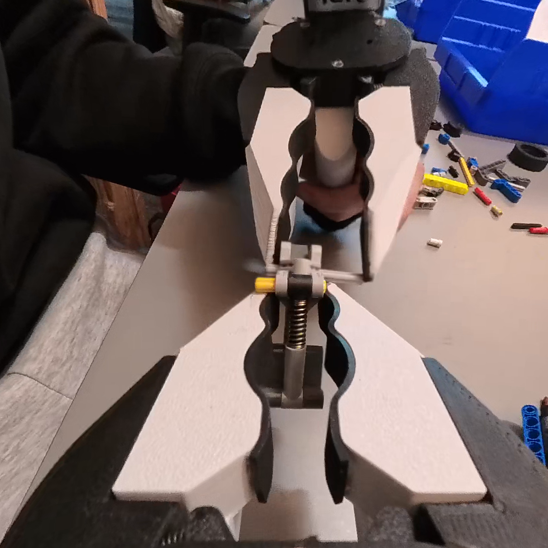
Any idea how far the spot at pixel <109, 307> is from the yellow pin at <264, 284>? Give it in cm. 22.1cm
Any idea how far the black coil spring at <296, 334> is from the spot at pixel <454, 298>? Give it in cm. 17.7cm
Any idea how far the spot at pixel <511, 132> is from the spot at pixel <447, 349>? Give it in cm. 39.1cm
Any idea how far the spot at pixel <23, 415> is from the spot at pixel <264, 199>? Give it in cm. 19.5cm
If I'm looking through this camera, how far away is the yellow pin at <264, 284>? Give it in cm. 12.3cm
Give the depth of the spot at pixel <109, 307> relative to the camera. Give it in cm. 30.1cm
